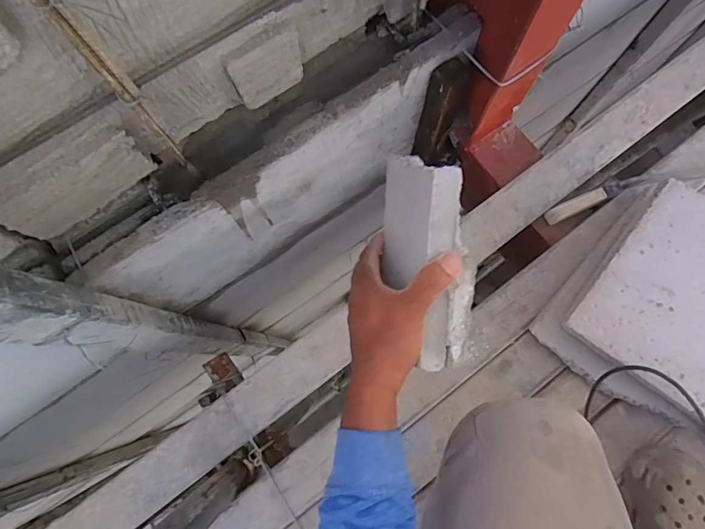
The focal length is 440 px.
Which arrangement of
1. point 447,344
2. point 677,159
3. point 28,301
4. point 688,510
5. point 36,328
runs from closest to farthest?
point 447,344 < point 28,301 < point 36,328 < point 688,510 < point 677,159

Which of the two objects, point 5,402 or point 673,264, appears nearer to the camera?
point 673,264

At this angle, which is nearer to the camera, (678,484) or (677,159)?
(678,484)

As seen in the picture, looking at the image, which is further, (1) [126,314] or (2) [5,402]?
(2) [5,402]

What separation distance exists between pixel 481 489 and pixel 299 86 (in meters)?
0.574

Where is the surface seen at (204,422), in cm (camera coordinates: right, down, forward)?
(-23.0, 24.5, 68.6)

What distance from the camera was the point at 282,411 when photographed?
681mm

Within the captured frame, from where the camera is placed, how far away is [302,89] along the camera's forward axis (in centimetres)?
66.7

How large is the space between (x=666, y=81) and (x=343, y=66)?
1.979ft

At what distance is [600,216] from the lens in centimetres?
73.2

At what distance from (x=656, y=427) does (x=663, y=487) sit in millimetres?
93

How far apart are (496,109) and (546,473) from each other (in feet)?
1.840

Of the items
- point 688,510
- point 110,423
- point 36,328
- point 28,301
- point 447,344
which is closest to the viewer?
point 447,344

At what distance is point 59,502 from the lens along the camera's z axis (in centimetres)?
211.0

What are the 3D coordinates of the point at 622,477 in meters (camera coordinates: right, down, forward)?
(0.398, 0.314, 0.653)

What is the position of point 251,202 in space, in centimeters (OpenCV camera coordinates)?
(-15.6, -9.5, 68.1)

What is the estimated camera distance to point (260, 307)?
1381 mm

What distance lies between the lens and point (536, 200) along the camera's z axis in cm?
75.3

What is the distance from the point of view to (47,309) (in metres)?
0.488

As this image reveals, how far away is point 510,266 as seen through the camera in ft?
3.131

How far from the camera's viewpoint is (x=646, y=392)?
628 millimetres

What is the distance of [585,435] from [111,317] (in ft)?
1.965

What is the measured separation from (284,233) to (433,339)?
0.534 meters
